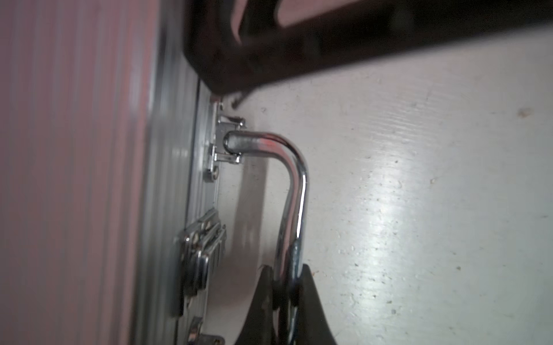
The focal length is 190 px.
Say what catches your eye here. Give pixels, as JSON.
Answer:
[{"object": "small ribbed silver aluminium case", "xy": [75, 179]}, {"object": "metal latch", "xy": [203, 256]}]

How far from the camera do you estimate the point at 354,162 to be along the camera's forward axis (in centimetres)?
11.1

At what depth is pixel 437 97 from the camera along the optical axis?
0.111 m

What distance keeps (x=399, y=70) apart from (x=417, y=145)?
1.63 inches

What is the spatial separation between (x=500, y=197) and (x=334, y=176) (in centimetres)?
9.9

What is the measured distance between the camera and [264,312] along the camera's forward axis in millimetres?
66

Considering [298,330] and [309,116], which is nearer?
[298,330]

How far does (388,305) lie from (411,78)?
0.124 m

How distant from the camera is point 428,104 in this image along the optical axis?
11.1 centimetres

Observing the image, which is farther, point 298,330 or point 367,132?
point 367,132

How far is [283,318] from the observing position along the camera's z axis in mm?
74

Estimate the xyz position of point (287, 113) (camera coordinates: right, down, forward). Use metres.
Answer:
(0.006, -0.030, 0.110)

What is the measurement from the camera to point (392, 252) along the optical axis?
113 millimetres

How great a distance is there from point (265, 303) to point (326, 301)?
0.061m

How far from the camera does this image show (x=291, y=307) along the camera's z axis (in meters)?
0.071

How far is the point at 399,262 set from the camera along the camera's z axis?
11.4 centimetres

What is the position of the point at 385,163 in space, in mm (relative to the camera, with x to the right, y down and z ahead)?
(63, -3, 112)
